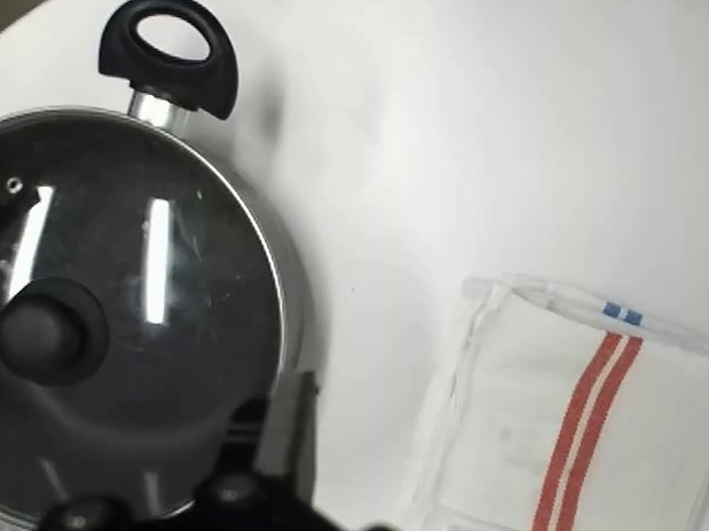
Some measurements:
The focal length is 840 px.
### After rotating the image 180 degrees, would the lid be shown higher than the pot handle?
yes

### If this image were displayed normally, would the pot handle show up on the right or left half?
left

